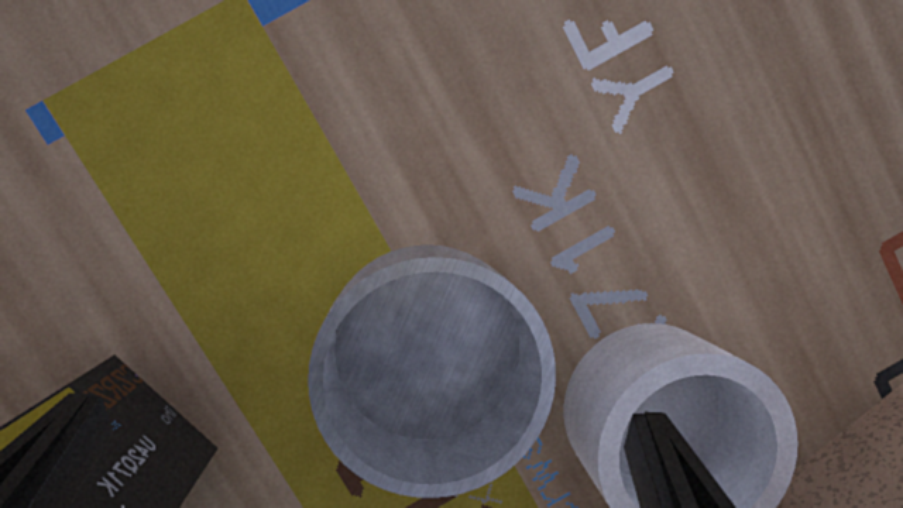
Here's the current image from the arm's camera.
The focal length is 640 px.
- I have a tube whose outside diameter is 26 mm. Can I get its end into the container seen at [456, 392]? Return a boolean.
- true
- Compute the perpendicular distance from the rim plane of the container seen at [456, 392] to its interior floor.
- 23 mm
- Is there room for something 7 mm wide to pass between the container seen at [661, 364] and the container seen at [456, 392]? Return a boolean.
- true
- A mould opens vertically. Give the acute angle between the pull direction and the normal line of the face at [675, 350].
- 89 deg
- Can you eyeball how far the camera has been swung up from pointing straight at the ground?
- 8 deg
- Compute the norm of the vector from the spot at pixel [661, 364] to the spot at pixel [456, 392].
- 49 mm
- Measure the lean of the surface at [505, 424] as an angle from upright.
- 1 deg
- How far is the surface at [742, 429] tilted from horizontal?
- 90 deg
